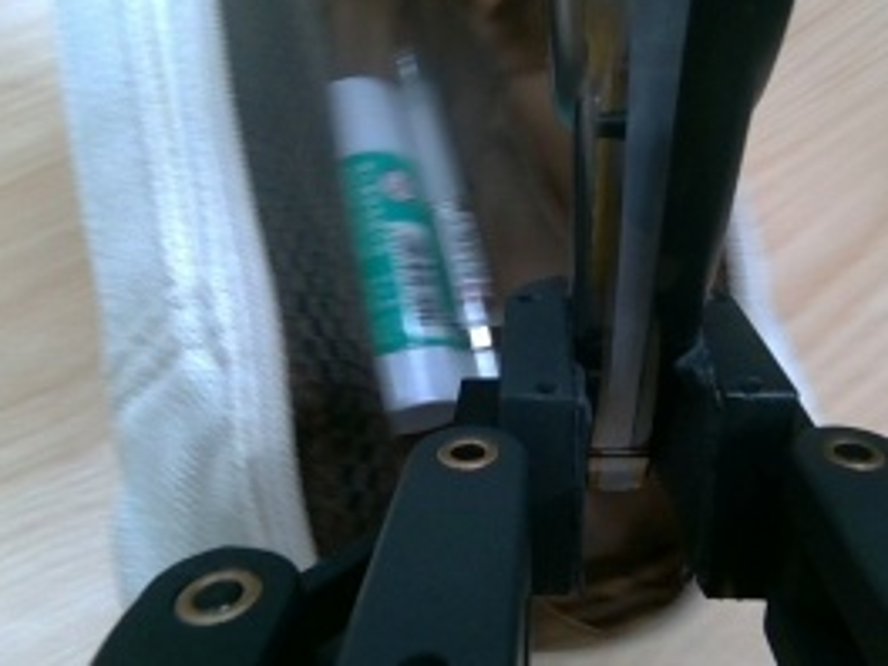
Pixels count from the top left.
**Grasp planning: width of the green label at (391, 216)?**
~2.0 cm.

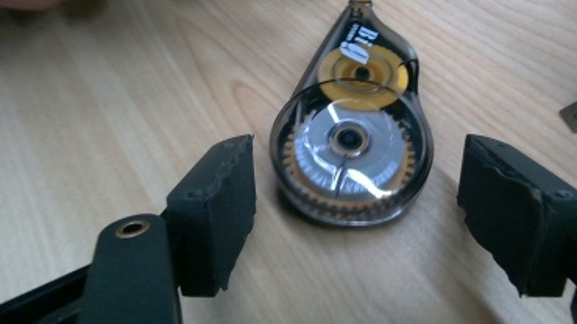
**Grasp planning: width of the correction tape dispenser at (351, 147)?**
~4.9 cm.

